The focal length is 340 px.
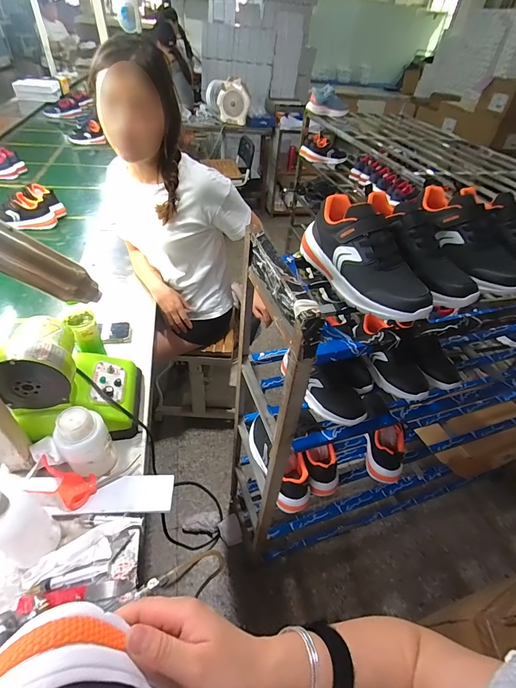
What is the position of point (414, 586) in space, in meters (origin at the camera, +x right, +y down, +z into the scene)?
(0.585, 0.908, 1.258)

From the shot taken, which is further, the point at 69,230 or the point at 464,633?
the point at 69,230

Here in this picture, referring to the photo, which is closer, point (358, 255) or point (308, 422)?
point (358, 255)

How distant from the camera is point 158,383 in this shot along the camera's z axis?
1654 mm

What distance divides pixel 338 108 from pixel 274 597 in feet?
7.75

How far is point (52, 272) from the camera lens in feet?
1.56

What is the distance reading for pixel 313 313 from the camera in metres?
0.40

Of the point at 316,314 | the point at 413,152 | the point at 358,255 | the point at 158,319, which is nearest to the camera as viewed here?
the point at 316,314

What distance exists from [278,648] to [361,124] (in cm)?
265.0

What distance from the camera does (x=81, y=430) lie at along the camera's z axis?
1.859 feet

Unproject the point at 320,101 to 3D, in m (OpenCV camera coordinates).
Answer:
(0.350, -1.362, 1.882)

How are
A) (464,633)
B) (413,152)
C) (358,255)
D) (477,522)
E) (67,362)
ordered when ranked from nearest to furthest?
(358,255) → (67,362) → (464,633) → (477,522) → (413,152)

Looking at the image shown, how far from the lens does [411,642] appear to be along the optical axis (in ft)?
1.03

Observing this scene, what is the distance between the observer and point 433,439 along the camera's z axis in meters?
1.20

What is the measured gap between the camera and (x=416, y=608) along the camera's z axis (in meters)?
1.21

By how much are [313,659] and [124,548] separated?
0.41 meters

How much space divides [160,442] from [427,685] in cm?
138.7

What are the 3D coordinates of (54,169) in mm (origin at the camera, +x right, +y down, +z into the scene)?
(-1208, -1033, 1990)

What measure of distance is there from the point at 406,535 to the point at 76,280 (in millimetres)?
1526

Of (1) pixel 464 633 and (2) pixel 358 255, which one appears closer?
(2) pixel 358 255

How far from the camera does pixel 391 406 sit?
102.9cm

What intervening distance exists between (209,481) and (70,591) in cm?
93.1

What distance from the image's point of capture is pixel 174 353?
3.897ft
